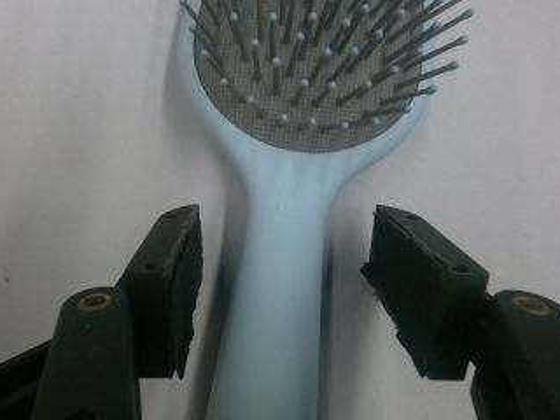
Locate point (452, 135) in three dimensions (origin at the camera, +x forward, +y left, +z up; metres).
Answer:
(0.124, -0.054, 0.024)

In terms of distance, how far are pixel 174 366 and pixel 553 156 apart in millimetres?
129

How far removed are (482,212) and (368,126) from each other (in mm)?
49

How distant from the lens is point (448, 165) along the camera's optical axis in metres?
0.122

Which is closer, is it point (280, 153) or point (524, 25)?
point (280, 153)

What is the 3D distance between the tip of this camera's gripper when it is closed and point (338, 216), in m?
0.017

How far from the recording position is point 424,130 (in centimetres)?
12.4

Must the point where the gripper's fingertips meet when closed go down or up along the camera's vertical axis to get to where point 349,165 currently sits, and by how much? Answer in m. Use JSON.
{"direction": "up", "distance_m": 0.019}

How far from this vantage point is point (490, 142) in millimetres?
125

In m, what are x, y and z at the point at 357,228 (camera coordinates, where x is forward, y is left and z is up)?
(0.116, -0.023, -0.006)

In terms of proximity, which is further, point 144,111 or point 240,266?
point 144,111

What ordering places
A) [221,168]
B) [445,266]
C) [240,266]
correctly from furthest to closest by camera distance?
[221,168] → [240,266] → [445,266]

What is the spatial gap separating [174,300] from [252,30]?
0.201 ft

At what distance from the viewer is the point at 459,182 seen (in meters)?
0.121

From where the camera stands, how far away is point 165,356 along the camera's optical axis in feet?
0.219

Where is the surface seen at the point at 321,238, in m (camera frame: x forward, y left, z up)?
(0.098, -0.010, -0.007)

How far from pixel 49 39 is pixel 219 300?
0.328ft

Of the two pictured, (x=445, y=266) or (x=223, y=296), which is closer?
(x=445, y=266)

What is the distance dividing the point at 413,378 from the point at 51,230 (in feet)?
0.370

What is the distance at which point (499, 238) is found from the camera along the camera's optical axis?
0.119 metres

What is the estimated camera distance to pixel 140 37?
121mm

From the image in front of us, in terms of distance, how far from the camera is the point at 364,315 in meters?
0.111

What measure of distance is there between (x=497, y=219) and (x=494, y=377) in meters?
0.070

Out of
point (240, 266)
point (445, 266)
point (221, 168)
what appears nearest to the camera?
point (445, 266)

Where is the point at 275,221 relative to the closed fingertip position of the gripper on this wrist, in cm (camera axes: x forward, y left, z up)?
(-1.9, 0.3, 0.5)

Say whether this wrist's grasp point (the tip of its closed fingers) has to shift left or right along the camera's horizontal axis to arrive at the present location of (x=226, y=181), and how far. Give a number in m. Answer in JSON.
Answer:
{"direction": "left", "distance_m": 0.018}

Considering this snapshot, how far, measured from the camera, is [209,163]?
0.115m
